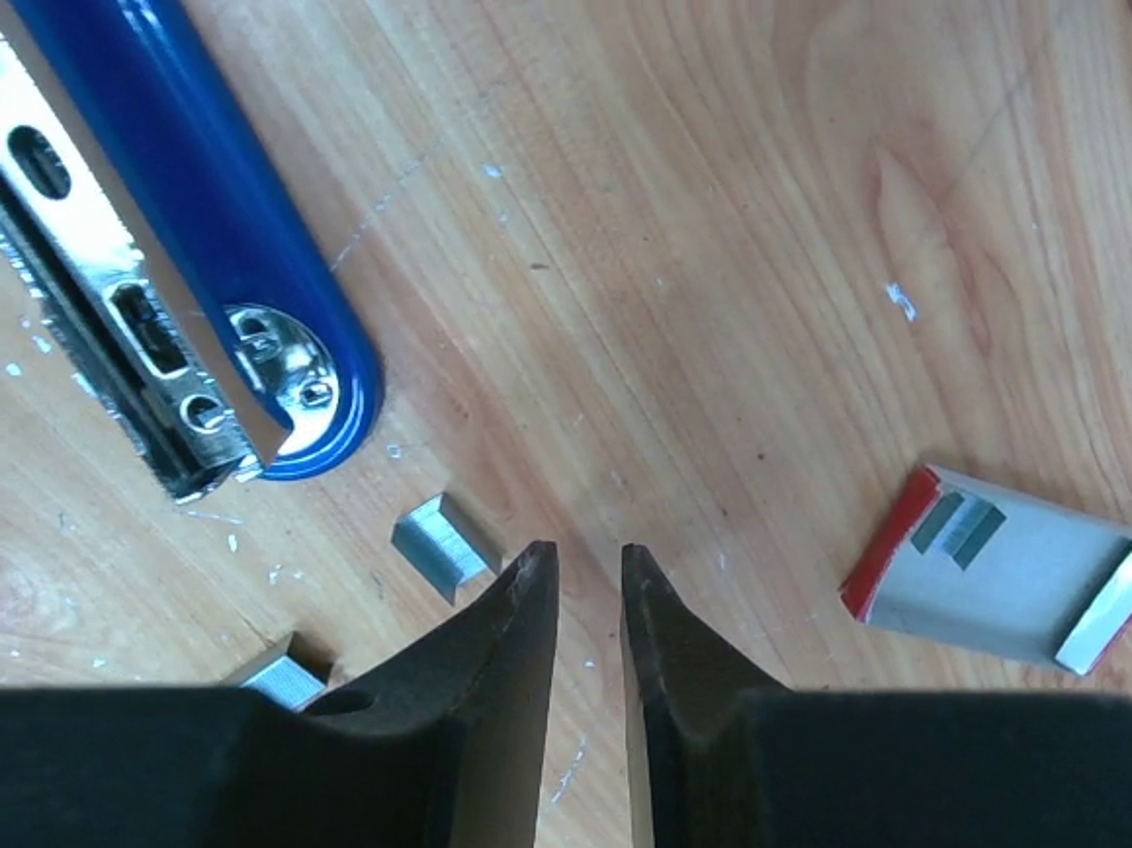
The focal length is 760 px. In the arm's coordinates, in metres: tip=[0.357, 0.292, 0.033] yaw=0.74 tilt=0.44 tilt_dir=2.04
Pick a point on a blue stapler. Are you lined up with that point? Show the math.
Blue stapler: pixel (153, 229)
Where the gripper would land: (581, 524)
Error right in the picture ≈ -0.061 m
Error up in the picture ≈ 0.067 m
Picture right, in the arm's axes = (cos(yaw), sin(yaw)) = (cos(0.74), sin(0.74)) = (0.738, 0.674)
Picture up, in the arm's axes = (-sin(yaw), cos(yaw)) = (-0.674, 0.738)
Move = error right · picture right + error up · picture up = -0.061 · (0.738, 0.674) + 0.067 · (-0.674, 0.738) = (-0.090, 0.008) m
New position = tip + move = (0.357, 0.292) + (-0.090, 0.008) = (0.267, 0.300) m
Length of the move = √((-0.090)² + 0.008²) = 0.090 m
Lined up (within 0.02 m)? 0.090 ≥ 0.02, so no
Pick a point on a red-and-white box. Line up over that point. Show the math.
Red-and-white box: pixel (974, 565)
Where the gripper would land: (581, 524)
Error right in the picture ≈ 0.090 m
Error up in the picture ≈ -0.014 m
Picture right, in the arm's axes = (cos(yaw), sin(yaw)) = (cos(0.74), sin(0.74)) = (0.738, 0.674)
Picture up, in the arm's axes = (-sin(yaw), cos(yaw)) = (-0.674, 0.738)
Move = error right · picture right + error up · picture up = 0.090 · (0.738, 0.674) + (-0.014) · (-0.674, 0.738) = (0.076, 0.050) m
New position = tip + move = (0.357, 0.292) + (0.076, 0.050) = (0.433, 0.342) m
Length of the move = √(0.076² + 0.050²) = 0.091 m
Lined up before moving (within 0.02 m)? 0.091 ≥ 0.02, so no
